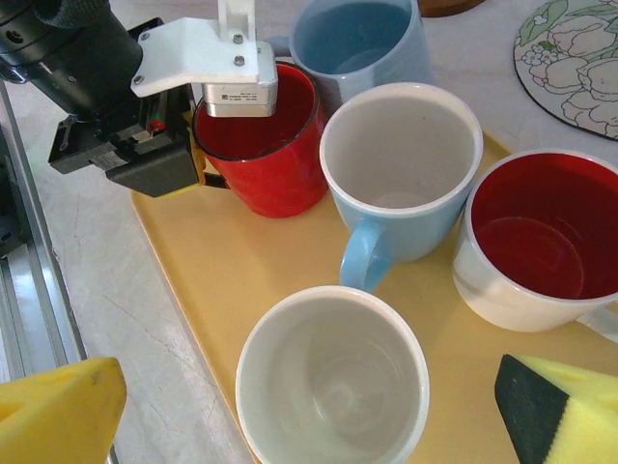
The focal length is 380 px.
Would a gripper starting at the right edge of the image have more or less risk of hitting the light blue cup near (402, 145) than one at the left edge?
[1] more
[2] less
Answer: 1
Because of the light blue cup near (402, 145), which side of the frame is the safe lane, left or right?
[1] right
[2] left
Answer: 2
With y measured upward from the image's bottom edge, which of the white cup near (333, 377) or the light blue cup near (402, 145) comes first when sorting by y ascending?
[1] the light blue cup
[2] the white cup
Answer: 2
